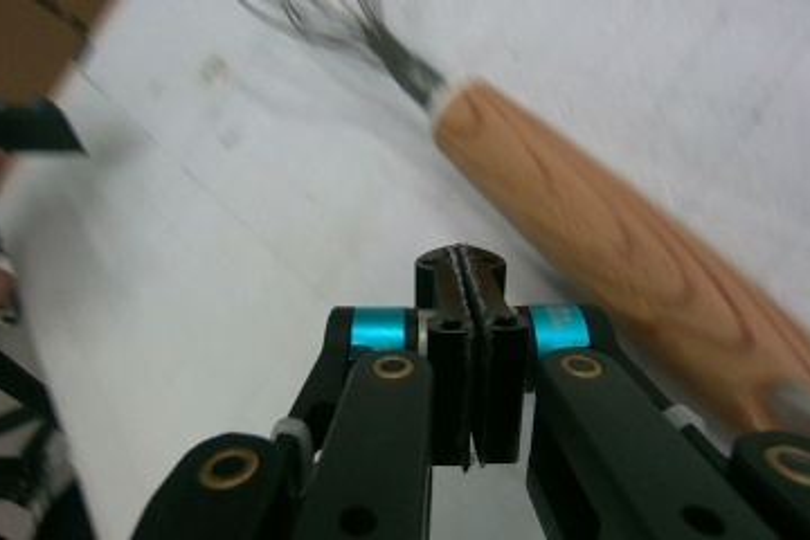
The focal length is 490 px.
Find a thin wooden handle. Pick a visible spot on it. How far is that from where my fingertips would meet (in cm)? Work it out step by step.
Where the fingertips would meet: pixel (443, 297), depth ≈ 11.2 cm
Thin wooden handle: pixel (712, 327), depth ≈ 7.3 cm
Forward = object depth − fingertip depth = 7.3 − 11.2 = -3.9 cm
Right of the fingertips ≈ 3.7 cm
Down from the fingertips ≈ 0.2 cm
Total distance = √(forward² + right² + down²) = √((-3.9)² + 3.7² + 0.2²) = 5.4 cm
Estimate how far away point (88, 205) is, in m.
0.27
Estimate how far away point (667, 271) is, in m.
0.08
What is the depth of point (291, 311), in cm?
16.1
